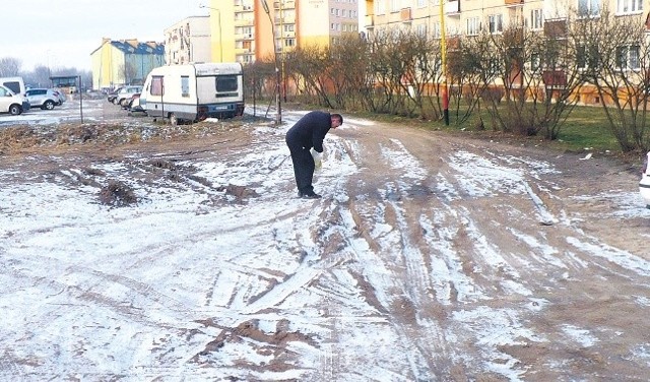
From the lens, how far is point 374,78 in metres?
34.0

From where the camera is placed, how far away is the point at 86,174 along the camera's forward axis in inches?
669

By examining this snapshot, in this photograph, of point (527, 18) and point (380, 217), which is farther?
point (527, 18)

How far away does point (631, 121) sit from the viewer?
18656mm

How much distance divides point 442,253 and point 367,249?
0.88m

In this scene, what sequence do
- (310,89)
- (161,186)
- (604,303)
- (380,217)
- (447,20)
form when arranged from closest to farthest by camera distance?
(604,303) < (380,217) < (161,186) < (310,89) < (447,20)

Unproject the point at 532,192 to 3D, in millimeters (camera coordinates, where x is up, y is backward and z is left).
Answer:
(-25, -14133, -3348)

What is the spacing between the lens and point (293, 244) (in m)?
10.5

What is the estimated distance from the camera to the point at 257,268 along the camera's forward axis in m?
9.26

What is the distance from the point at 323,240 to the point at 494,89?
49.5 feet

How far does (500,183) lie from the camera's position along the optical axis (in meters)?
15.1

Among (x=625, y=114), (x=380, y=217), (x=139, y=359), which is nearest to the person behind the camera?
(x=139, y=359)

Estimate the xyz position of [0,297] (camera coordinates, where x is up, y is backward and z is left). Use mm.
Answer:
(-985, -8133, 3010)

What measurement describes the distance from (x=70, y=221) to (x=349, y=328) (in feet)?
19.6

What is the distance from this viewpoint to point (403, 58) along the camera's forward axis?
30219 mm

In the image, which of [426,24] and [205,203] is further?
[426,24]

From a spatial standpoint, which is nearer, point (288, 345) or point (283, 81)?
point (288, 345)

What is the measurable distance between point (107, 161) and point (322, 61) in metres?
22.4

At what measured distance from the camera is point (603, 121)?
27688 mm

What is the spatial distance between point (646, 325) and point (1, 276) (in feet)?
20.2

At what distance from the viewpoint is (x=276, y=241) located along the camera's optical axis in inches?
418

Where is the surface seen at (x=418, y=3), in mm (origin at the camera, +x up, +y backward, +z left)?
(13138, -61469, -6587)

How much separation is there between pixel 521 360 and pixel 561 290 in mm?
2109
